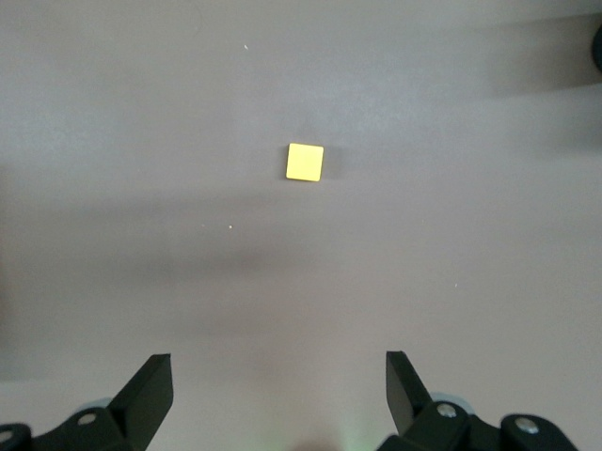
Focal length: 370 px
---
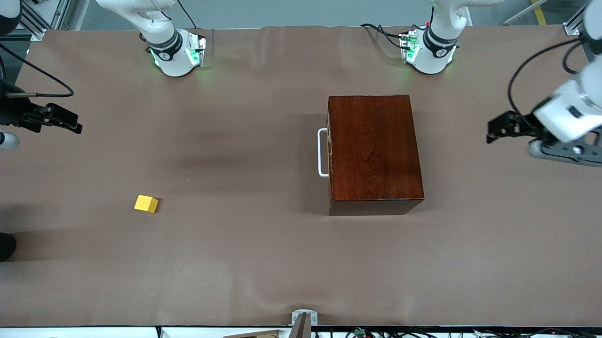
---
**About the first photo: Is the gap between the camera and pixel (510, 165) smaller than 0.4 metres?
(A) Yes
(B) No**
B

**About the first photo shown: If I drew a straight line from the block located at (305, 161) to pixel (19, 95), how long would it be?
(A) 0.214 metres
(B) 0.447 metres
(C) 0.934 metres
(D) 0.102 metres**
B

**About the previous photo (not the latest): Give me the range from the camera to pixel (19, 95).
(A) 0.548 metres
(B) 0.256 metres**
A

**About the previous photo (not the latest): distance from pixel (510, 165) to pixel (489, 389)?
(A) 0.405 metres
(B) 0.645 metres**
A

